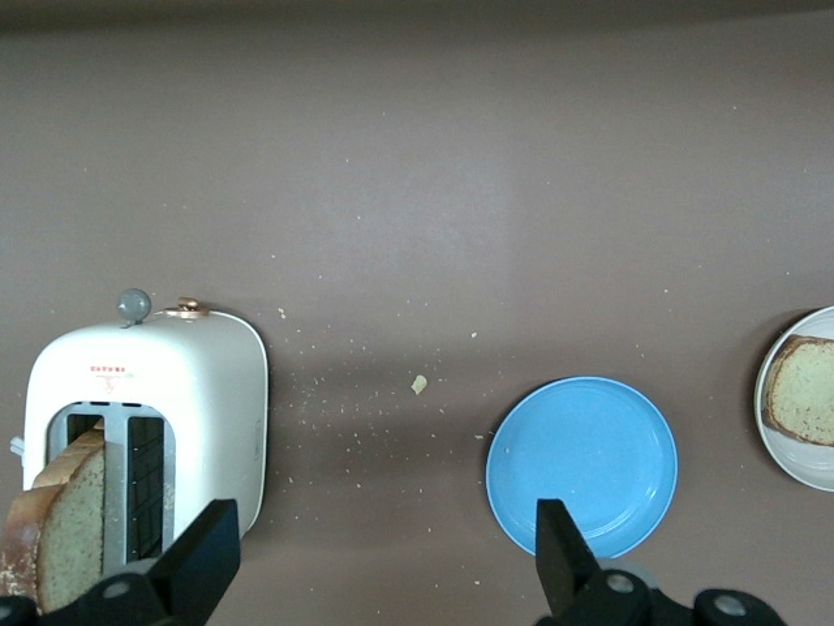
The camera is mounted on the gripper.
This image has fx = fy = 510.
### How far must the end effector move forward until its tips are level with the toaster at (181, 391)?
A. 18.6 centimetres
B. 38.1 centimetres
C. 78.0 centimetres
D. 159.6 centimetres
A

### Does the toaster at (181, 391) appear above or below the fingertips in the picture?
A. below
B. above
B

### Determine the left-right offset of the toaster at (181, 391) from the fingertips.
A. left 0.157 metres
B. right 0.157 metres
A

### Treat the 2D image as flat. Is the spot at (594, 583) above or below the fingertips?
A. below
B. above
A

